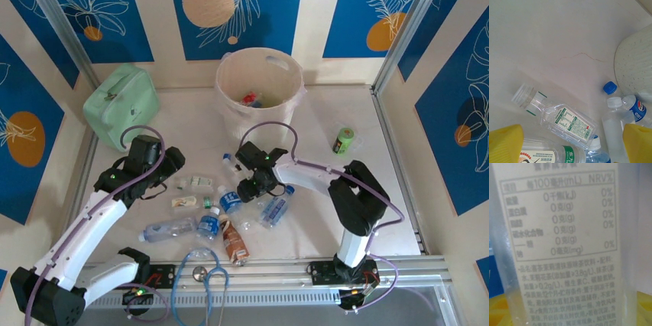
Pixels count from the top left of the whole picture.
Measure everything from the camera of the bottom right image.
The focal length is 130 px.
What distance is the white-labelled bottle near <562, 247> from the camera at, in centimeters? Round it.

It's 5 cm away.

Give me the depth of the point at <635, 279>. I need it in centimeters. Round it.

Maybe 11 cm.

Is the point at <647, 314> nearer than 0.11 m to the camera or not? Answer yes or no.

Yes

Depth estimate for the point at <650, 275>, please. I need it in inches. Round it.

4 in.

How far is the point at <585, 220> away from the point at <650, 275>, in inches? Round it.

They're about 4 in apart.

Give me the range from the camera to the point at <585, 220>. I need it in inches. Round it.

That's 2 in.

